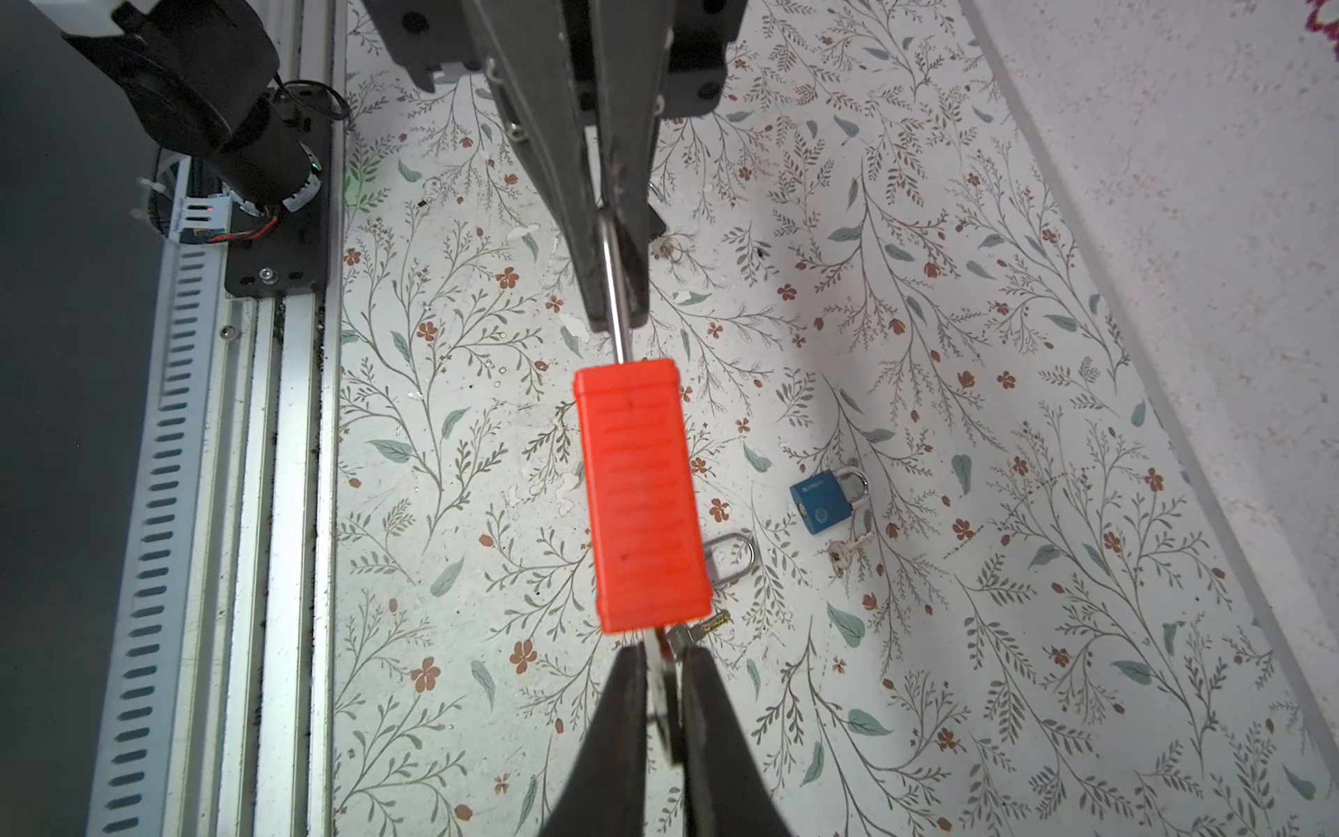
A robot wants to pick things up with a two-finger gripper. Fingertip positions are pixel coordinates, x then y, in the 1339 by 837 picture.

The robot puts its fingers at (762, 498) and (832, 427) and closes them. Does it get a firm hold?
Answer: No

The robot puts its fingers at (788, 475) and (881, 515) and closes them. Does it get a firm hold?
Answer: No

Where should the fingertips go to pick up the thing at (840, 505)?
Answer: [[816, 460], [851, 531]]

